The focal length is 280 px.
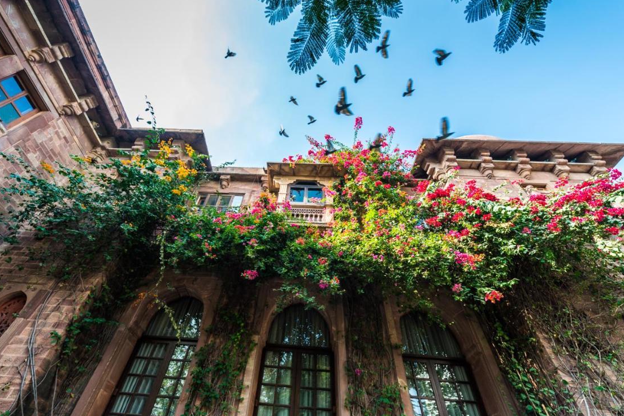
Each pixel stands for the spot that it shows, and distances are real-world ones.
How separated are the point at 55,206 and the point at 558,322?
1025 cm

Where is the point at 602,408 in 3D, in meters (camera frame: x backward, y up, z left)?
(-4.61, -3.16, -4.53)

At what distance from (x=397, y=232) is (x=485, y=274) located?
1689 millimetres

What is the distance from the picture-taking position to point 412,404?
523 cm

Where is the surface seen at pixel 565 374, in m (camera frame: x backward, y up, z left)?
(-4.93, -2.83, -4.24)

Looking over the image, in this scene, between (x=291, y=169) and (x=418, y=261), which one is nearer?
(x=418, y=261)

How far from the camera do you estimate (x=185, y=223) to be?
5.74 meters

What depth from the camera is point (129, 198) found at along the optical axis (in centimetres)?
579

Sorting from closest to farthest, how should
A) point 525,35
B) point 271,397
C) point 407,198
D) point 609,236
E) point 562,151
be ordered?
point 525,35
point 271,397
point 609,236
point 407,198
point 562,151

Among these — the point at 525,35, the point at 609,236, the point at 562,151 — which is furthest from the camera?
the point at 562,151

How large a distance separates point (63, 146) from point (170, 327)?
633 centimetres

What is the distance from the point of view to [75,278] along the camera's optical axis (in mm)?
5258

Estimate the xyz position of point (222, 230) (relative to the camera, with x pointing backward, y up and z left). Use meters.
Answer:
(-5.72, -0.49, 1.90)

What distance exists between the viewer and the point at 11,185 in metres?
5.52

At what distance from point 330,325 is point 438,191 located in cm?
393

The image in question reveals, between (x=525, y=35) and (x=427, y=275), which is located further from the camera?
(x=427, y=275)

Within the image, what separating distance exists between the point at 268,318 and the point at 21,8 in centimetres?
969

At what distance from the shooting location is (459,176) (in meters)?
9.03

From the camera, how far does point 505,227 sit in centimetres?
562

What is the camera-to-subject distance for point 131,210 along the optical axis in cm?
556

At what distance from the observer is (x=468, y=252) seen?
5.53 m

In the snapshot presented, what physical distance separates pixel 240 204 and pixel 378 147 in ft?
16.1

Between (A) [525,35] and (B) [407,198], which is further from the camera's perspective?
(B) [407,198]
